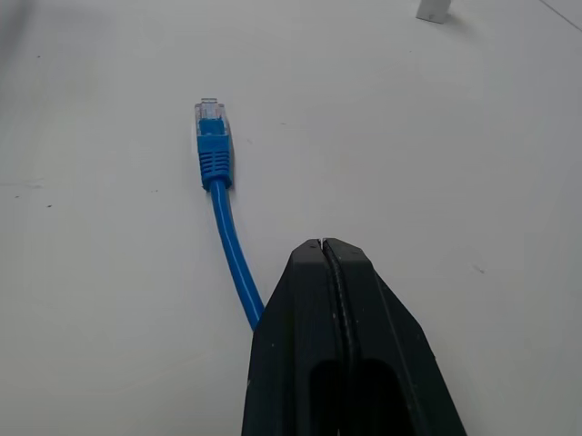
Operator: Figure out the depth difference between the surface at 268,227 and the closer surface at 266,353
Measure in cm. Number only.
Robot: 5.8
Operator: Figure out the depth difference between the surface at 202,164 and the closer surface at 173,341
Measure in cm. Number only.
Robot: 3.0
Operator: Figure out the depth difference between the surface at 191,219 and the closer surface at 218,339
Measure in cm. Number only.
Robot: 2.5
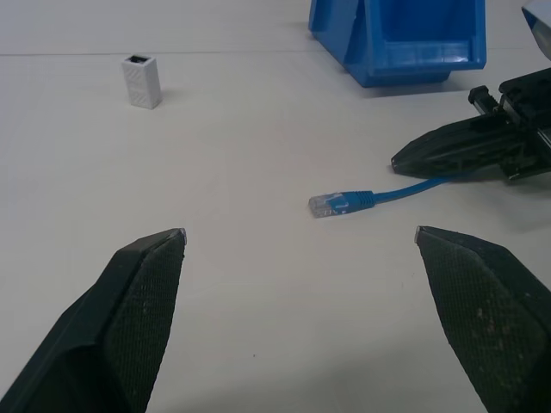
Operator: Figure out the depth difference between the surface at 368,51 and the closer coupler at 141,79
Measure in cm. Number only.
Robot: 4.2
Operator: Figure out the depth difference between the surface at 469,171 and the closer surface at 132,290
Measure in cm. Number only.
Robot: 17.7
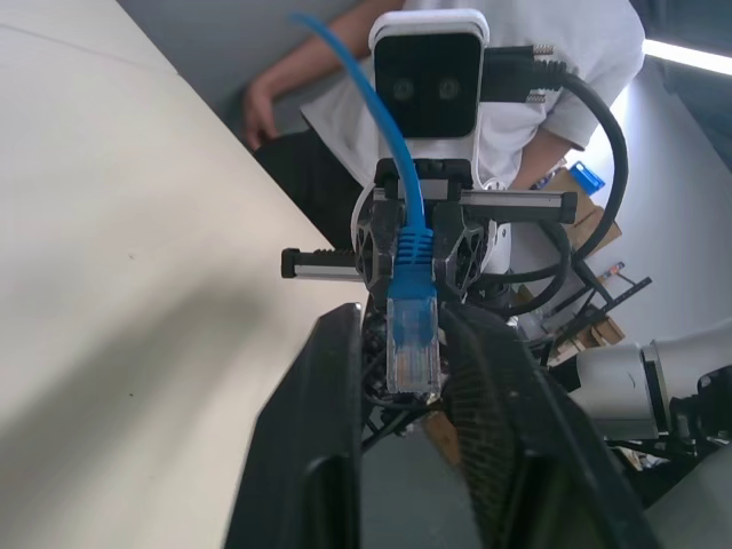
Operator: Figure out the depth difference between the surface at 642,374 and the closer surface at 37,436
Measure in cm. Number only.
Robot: 14.4
